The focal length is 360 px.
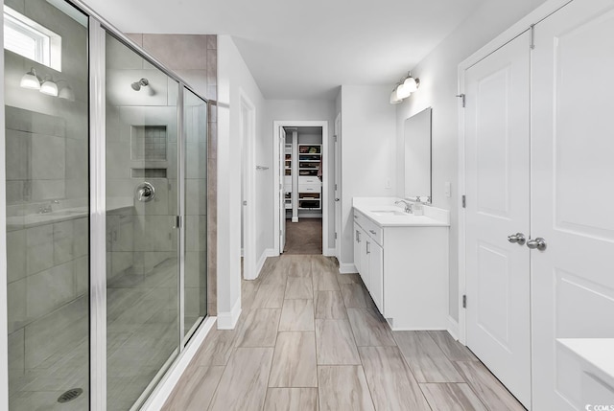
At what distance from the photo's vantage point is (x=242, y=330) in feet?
9.68

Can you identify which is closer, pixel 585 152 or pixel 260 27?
pixel 585 152

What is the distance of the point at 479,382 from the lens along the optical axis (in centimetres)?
214

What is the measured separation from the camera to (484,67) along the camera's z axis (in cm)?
232

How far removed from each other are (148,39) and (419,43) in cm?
233

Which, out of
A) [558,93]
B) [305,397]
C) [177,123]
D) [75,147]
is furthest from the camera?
[177,123]

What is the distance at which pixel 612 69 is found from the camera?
1.39 meters

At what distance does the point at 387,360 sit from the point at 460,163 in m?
1.49

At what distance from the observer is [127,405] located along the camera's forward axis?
5.64ft

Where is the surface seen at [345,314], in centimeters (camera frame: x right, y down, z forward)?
(35, 99, 325)

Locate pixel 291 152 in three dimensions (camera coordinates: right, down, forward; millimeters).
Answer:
(-418, -1395, 9461)

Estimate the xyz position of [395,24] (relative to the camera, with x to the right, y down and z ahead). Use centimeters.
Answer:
(68, -140, 276)

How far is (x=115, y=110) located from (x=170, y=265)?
1.09 meters

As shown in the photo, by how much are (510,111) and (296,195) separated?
7.83 metres

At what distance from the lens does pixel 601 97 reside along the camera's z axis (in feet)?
4.72

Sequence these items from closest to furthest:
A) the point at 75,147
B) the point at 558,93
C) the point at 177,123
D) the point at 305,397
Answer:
the point at 75,147, the point at 558,93, the point at 305,397, the point at 177,123

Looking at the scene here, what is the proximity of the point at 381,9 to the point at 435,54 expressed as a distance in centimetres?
96

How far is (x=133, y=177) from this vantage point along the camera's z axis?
1825 mm

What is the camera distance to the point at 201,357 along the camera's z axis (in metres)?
2.48

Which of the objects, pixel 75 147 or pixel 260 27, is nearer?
pixel 75 147

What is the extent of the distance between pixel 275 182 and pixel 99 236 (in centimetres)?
402

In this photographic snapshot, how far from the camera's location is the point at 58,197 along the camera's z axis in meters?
1.27

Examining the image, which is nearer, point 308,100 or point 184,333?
point 184,333
